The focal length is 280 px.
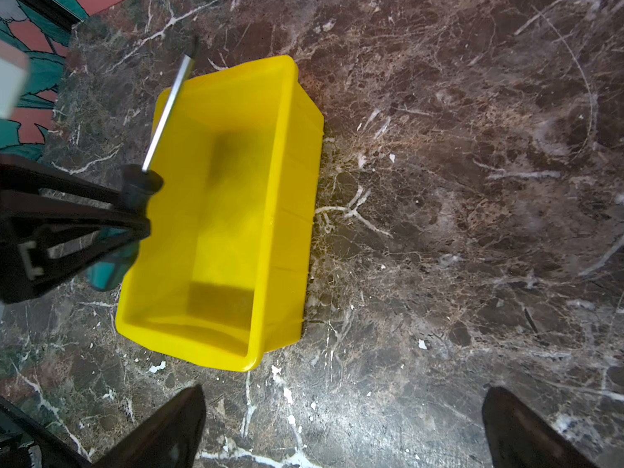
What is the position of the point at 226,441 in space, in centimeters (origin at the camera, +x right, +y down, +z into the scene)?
(-8.5, 19.8, 29.5)

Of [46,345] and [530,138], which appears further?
[46,345]

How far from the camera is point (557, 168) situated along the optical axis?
7.53 inches

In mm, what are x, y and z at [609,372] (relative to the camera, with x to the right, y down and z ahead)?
(191, 83, 159)

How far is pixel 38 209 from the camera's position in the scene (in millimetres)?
183

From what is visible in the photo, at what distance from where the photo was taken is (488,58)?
0.751 ft

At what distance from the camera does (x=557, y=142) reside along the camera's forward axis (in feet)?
0.636

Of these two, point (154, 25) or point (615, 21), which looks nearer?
point (615, 21)

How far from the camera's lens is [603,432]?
15.6 centimetres

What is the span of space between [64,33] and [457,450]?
931 millimetres

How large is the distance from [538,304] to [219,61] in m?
0.452

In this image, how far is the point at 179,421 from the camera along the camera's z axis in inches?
3.39

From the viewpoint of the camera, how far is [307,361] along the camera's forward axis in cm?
26.5

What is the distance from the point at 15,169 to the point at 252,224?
169 millimetres

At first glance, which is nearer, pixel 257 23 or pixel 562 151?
pixel 562 151

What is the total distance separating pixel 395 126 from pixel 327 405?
0.248 metres

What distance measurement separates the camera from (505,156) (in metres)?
0.210

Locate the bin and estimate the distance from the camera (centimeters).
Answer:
(225, 244), 32.4 centimeters
